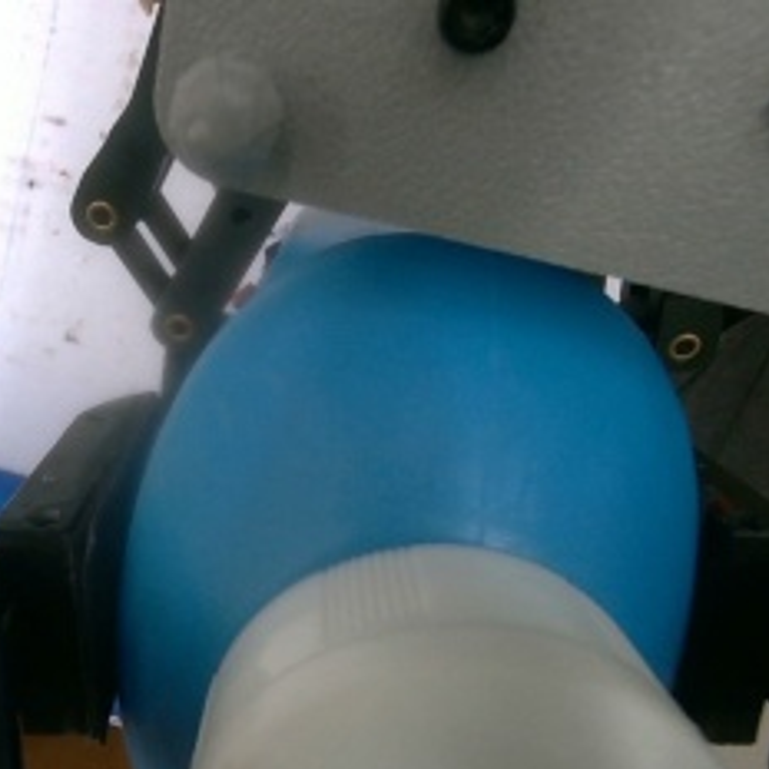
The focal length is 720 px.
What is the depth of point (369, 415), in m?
0.07
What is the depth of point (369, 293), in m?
0.08
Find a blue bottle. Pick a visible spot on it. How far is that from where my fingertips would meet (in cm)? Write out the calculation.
Where the fingertips would meet: at (347, 446), depth ≈ 11.4 cm
Blue bottle: at (429, 402), depth ≈ 7.1 cm
Forward = object depth − fingertip depth = 7.1 − 11.4 = -4.3 cm
Right of the fingertips ≈ 0.5 cm
Down from the fingertips ≈ -0.7 cm
Total distance = √(forward² + right² + down²) = √((-4.3)² + 0.5² + (-0.7)²) = 4.4 cm
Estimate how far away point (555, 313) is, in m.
0.08
